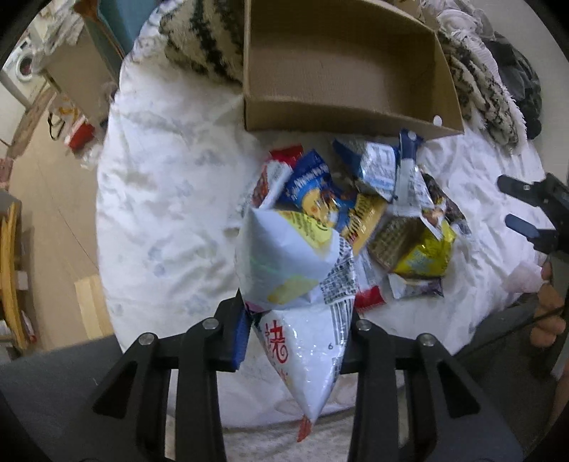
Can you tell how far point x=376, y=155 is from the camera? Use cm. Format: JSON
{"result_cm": 18.5}
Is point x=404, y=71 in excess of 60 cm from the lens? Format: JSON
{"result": false}
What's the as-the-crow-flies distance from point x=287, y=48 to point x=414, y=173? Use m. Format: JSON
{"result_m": 0.250}
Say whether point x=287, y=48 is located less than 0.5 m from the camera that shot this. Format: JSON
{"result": true}
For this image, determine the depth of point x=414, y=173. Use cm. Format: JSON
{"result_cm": 18.1}
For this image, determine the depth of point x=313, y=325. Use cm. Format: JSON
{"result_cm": 7.1}
